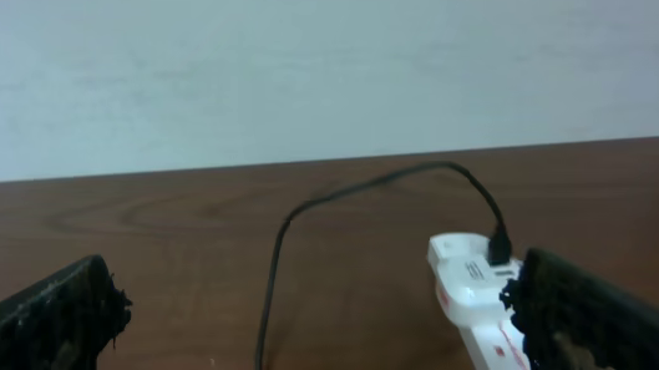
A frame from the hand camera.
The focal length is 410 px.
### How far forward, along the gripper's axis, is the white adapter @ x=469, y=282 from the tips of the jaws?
15.9 cm

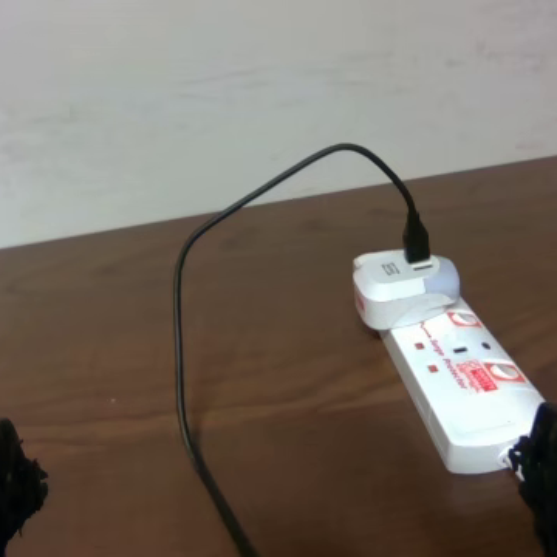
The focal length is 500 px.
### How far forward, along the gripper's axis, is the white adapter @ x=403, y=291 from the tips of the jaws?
22.5 cm

